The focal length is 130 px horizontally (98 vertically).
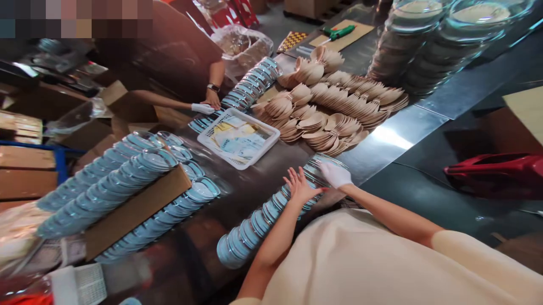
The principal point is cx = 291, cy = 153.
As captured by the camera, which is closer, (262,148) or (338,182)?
(338,182)

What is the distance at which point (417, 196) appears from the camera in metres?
1.27

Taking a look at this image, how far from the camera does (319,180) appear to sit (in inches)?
21.38

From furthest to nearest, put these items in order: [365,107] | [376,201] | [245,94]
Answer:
[245,94] → [365,107] → [376,201]

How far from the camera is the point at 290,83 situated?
753 millimetres

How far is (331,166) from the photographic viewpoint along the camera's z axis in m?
0.48

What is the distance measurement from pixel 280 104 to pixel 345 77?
14.62 inches

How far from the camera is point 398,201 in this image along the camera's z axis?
139.5 cm

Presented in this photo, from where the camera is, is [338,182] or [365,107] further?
[365,107]

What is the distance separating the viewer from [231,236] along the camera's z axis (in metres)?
0.55

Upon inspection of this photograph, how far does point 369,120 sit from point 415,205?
1463 millimetres

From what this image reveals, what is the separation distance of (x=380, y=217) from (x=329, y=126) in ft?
1.69

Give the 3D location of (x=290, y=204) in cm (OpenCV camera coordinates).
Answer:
(-0.3, 21.9, 43.8)

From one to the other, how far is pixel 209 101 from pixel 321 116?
0.65m

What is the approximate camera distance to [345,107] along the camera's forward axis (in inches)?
24.59

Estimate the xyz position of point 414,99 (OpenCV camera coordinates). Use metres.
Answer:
(0.585, -0.340, 0.641)

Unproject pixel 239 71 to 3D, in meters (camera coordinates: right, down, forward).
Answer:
(-0.597, -1.253, 1.542)

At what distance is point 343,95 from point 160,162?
1.04 m

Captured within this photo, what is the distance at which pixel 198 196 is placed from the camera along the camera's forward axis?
0.69 metres

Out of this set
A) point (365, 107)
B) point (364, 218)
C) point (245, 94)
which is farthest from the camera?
point (245, 94)

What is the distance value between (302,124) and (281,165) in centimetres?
31.0

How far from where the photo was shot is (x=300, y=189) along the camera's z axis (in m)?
0.48

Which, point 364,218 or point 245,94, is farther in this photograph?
point 245,94
